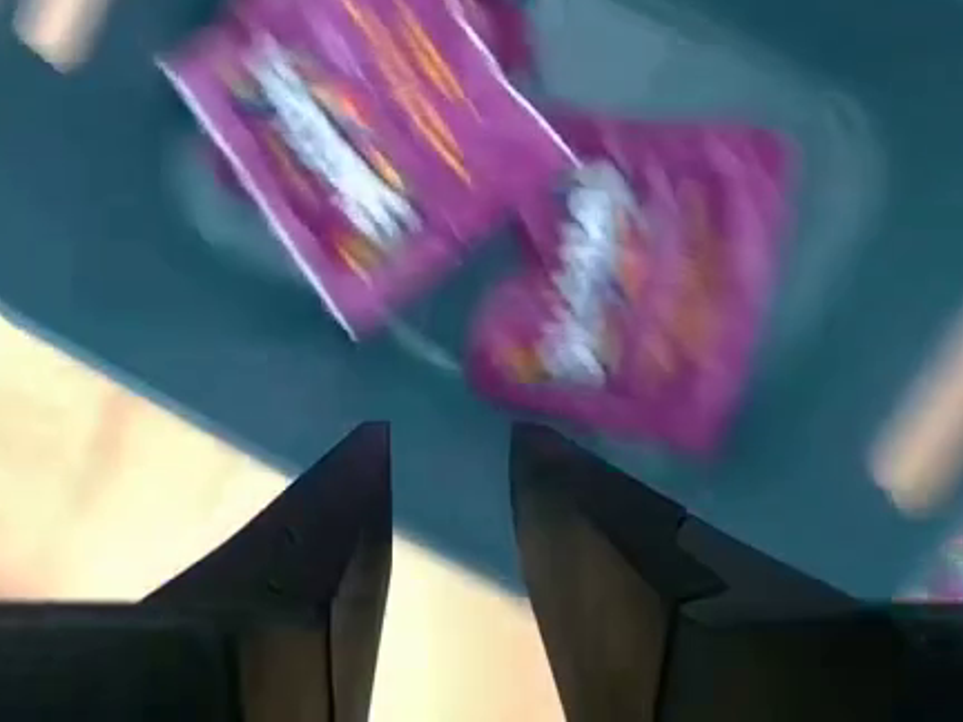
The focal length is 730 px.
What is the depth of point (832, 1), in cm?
15.4
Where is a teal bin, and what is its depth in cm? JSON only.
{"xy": [923, 79], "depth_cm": 15.8}
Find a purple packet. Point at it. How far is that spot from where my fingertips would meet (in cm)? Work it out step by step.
Where the fingertips would meet: pixel (465, 454), depth ≈ 11.0 cm
Purple packet: pixel (618, 330), depth ≈ 19.3 cm
Ahead = object depth - fingertip depth = 19.3 - 11.0 = 8.3 cm
Right of the fingertips ≈ 4.9 cm
Down from the fingertips ≈ -1.8 cm
Total distance = sqrt(ahead^2 + right^2 + down^2) = sqrt(8.3^2 + 4.9^2 + (-1.8)^2) = 9.8 cm
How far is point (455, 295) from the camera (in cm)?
20.5
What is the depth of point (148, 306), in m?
0.172
